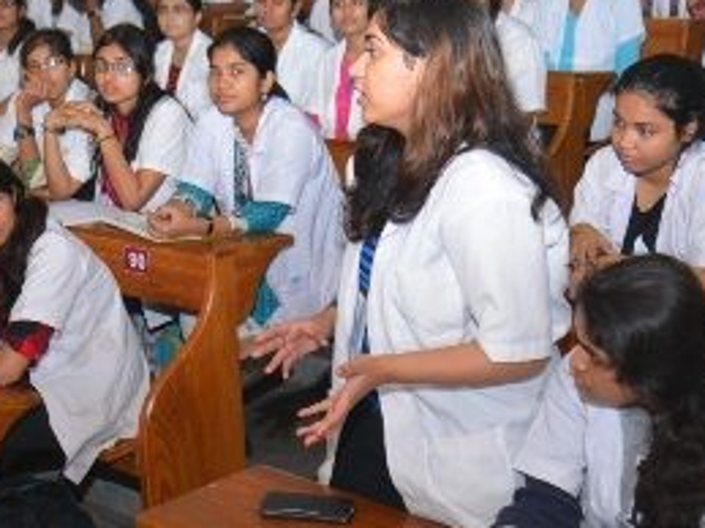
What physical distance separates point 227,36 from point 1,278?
114cm

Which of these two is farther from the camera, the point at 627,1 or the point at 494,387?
the point at 627,1

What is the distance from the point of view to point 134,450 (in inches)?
114

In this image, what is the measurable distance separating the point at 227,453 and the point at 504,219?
1235 mm

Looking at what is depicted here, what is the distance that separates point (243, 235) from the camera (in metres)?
2.93

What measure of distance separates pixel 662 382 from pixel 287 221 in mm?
2079

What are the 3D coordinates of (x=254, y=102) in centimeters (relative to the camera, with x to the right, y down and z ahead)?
(-28, -46, 359)

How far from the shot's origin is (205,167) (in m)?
3.70

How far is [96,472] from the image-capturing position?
2.95 metres

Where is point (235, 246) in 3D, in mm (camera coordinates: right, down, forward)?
(-256, -39, 2751)

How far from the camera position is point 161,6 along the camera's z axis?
207 inches

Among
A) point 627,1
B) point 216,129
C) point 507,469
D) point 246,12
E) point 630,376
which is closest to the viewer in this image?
point 630,376

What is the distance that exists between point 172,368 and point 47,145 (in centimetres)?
169

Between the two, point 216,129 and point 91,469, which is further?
point 216,129

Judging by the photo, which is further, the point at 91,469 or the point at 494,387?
the point at 91,469

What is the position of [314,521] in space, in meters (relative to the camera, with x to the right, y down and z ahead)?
(-0.06, 0.37, 1.84)

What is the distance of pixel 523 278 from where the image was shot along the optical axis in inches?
71.8

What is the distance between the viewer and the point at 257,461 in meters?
3.72

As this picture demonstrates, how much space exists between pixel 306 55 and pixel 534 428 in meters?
3.92

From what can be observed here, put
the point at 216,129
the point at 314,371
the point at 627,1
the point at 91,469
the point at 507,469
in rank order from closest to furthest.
1. the point at 507,469
2. the point at 91,469
3. the point at 216,129
4. the point at 314,371
5. the point at 627,1

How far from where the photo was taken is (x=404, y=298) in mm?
1958

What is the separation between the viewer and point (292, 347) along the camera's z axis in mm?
2342

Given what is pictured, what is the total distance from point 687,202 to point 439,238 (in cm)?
99
